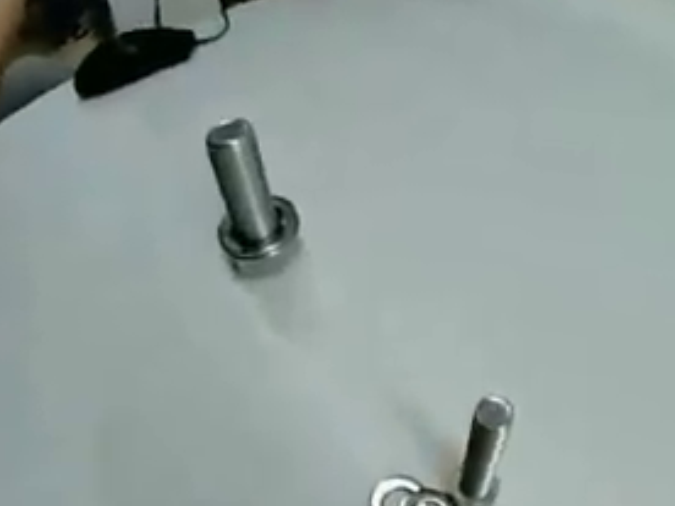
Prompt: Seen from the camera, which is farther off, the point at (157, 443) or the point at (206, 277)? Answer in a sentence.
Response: It would be the point at (206, 277).

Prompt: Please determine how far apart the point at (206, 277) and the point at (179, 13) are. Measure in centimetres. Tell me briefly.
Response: Looks like 199.1 cm.

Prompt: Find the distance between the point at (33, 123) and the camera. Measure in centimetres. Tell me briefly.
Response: Estimated at 39.9 cm.

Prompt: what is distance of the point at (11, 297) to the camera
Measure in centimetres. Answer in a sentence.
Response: It's 25.1 cm away.

